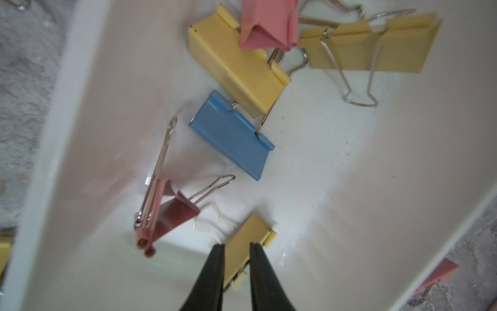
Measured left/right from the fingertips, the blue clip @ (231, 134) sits 0.005 meters to the left.
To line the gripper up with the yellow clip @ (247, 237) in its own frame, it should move 0.006 meters to the right and 0.024 meters down.
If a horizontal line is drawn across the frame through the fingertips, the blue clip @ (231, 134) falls above it.
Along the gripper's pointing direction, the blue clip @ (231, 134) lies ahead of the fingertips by 0.033 meters.
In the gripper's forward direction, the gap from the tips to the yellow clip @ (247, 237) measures 0.029 meters.
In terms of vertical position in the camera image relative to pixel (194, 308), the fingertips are further up.
